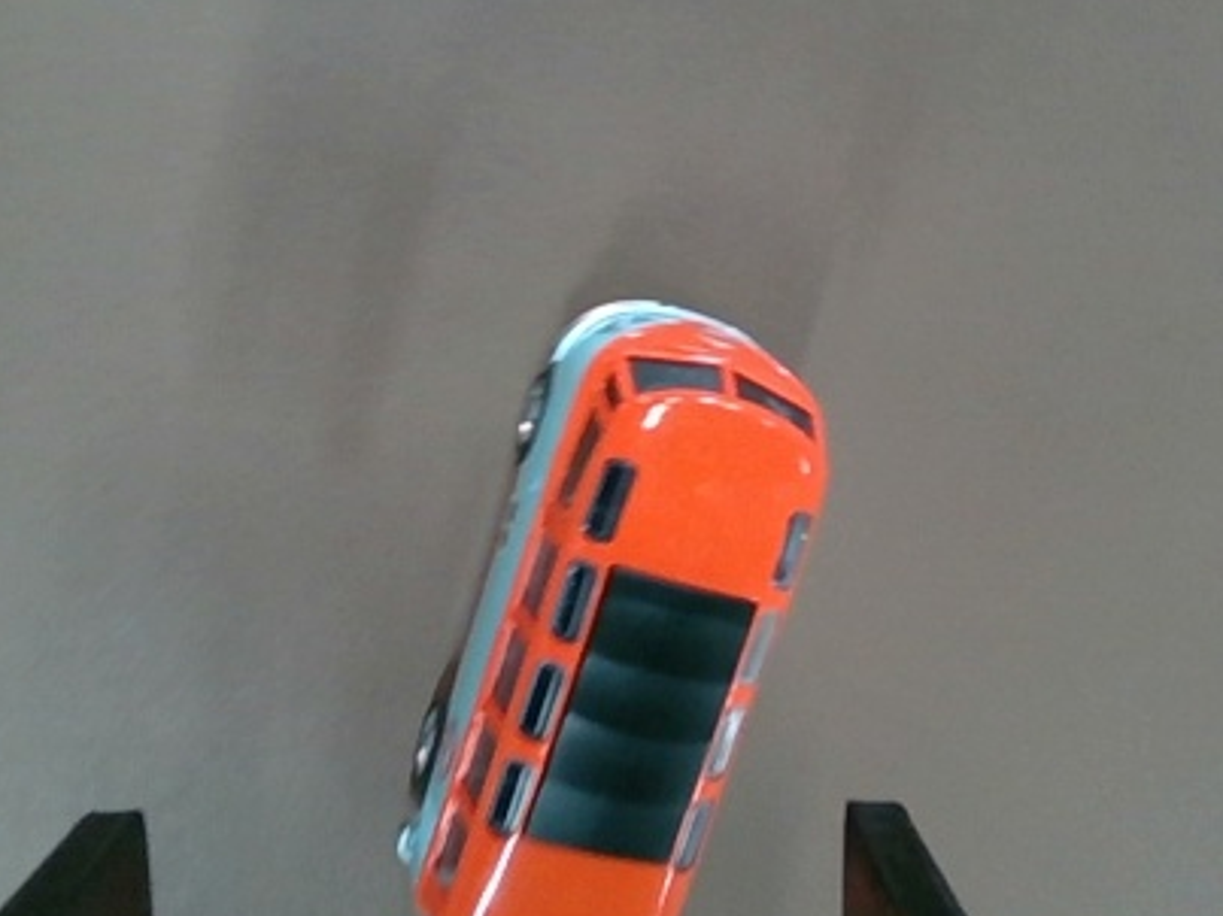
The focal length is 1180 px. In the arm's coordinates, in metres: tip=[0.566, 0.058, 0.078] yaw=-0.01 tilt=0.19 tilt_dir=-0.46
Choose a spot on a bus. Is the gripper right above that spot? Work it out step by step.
Bus: at (629, 674)
Going straight down, the gripper lands at: (473, 691)
Gap right in the picture ≈ 0.025 m
Gap up in the picture ≈ 0.008 m
Picture right, in the arm's axes = (cos(yaw), sin(yaw)) = (cos(-0.01), sin(-0.01)) = (1.000, -0.010)
Picture up, in the arm's axes = (-sin(yaw), cos(yaw)) = (0.010, 1.000)
Move = gap right × picture right + gap up × picture up = 0.025 × (1.000, -0.010) + 0.008 × (0.010, 1.000) = (0.025, 0.008) m
New position = tip + move = (0.566, 0.058) + (0.025, 0.008) = (0.591, 0.066) m
Distance to move = √(0.025² + 0.008²) = 0.026 m
Lined up (within 0.02 m)? 0.026 ≥ 0.02, so no
